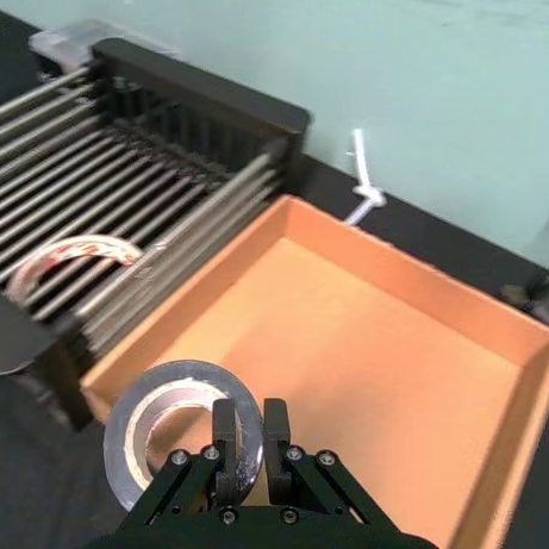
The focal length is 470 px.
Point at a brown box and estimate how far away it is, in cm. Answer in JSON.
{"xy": [409, 373], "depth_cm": 29.8}
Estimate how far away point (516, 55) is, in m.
0.30
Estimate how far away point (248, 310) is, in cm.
32.8
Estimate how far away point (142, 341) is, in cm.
27.2
